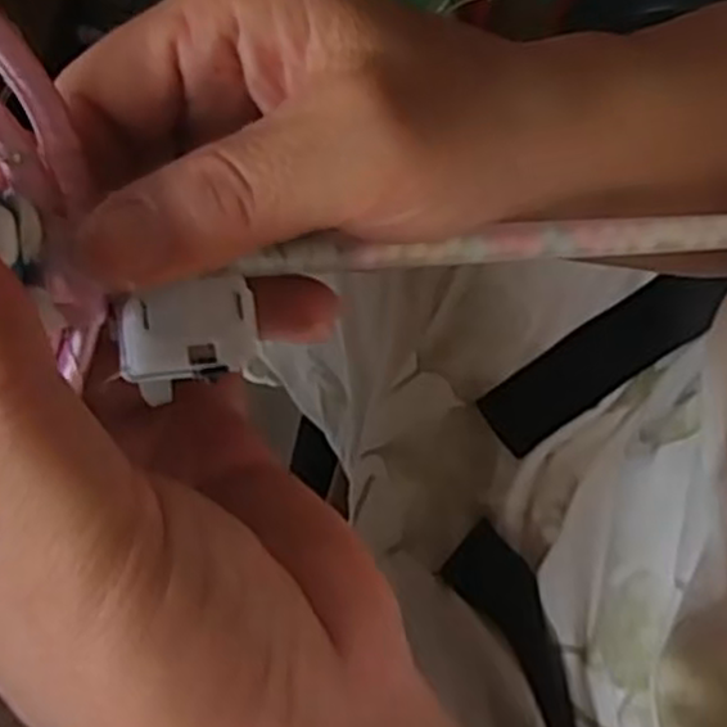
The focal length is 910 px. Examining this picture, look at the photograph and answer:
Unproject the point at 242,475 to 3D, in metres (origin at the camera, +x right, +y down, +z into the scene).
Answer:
(-0.027, 0.024, 0.203)

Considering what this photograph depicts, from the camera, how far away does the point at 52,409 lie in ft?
0.44

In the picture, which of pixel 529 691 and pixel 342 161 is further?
pixel 529 691

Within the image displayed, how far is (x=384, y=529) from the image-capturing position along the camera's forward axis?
0.43 metres

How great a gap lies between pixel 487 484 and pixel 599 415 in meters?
0.06

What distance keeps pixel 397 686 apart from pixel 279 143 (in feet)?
0.32

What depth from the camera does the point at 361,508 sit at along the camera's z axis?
17.32 inches

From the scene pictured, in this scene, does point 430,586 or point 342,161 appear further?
point 430,586

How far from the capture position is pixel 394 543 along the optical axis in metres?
0.43

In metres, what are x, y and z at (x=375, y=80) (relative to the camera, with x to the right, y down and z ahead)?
(0.002, -0.051, 0.159)

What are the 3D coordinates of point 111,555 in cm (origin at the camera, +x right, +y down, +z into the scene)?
(-3.8, 2.8, 13.7)

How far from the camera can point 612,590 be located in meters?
0.38

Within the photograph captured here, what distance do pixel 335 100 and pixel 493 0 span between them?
753mm

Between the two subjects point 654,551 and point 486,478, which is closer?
point 654,551

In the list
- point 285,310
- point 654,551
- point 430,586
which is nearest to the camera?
point 285,310

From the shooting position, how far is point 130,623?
0.453 ft

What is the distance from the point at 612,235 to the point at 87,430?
0.14 m

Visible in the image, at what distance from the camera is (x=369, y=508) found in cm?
44.0

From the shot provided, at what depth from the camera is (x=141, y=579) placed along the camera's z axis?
13.8 centimetres

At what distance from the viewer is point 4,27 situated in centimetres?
15.1

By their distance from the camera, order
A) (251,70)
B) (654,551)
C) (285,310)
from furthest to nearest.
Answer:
(654,551) > (285,310) > (251,70)

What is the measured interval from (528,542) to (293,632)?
11.17 inches

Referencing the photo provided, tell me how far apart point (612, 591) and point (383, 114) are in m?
0.27
